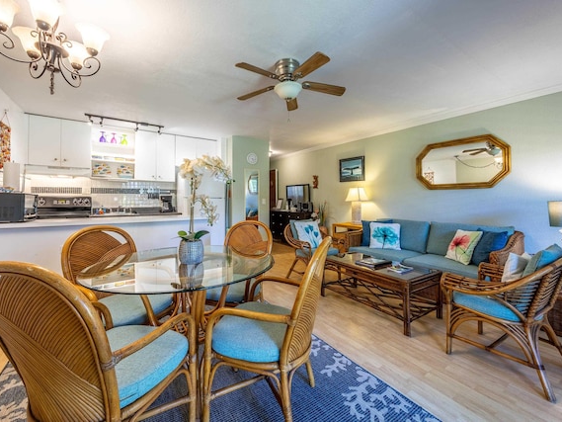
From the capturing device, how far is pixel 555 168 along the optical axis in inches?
112

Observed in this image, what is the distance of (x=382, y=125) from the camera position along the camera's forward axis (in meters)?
4.31

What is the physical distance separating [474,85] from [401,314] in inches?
103

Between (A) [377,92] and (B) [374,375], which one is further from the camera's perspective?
(A) [377,92]

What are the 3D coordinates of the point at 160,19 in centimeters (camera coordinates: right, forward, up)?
(-83, 176, 133)

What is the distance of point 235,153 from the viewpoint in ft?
16.6

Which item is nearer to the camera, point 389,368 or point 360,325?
point 389,368

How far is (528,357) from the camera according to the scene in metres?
1.56

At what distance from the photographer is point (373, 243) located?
3805 millimetres

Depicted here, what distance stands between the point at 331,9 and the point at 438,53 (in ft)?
3.82

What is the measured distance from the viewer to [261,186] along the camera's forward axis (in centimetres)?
542

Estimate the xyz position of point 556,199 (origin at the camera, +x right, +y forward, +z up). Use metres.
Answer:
(3.05, 2.85, 0.13)

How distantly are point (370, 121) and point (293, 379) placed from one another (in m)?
3.77

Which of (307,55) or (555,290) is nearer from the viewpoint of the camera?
(555,290)

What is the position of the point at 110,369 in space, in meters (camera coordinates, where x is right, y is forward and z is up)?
(-0.53, 0.79, -0.49)

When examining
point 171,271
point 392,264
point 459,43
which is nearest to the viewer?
point 171,271

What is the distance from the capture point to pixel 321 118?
3.93 meters

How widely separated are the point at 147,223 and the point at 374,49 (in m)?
2.89

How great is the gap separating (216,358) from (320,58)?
2.05 meters

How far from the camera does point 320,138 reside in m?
5.27

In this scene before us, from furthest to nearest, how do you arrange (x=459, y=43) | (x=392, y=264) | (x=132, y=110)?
(x=132, y=110) → (x=392, y=264) → (x=459, y=43)

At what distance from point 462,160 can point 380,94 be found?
5.17 ft

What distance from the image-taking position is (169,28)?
1.86 m
